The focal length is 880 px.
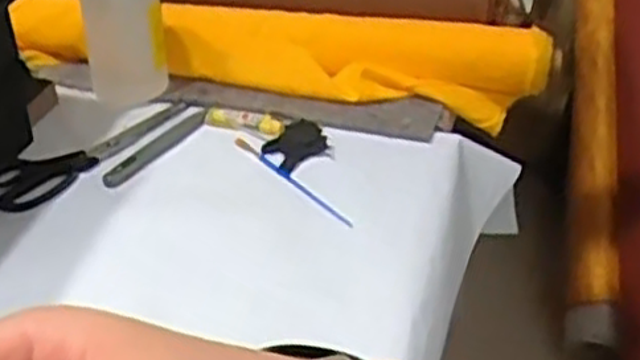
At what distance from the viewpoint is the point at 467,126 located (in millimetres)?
859

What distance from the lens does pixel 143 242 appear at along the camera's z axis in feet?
2.396

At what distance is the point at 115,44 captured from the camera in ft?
2.864

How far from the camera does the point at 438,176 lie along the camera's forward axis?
0.808 metres

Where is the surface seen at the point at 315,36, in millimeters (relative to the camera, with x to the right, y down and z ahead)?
(-5, -149, 920)

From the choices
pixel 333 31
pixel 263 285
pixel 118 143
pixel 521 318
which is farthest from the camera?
pixel 521 318

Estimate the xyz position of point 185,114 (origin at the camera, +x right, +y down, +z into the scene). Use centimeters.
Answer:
(-13.4, -6.6, 87.7)

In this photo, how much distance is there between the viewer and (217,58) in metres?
0.924

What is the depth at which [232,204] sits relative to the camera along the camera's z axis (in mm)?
757

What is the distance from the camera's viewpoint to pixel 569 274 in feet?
4.973

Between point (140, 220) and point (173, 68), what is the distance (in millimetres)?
237

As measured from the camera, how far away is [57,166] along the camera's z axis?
31.40 inches

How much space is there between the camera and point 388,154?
2.675 feet

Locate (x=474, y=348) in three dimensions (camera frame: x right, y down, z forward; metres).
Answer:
(0.254, 0.278, 1.473)

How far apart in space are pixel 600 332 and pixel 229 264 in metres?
1.007

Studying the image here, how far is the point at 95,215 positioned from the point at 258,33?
288 mm

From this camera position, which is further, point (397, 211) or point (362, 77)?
point (362, 77)

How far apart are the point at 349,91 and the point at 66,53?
0.318 metres

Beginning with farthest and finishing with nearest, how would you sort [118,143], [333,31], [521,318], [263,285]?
[521,318], [333,31], [118,143], [263,285]

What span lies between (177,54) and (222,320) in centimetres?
33.7

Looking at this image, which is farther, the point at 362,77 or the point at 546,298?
the point at 546,298

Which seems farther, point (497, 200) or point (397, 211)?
point (497, 200)

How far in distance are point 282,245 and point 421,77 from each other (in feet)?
0.834
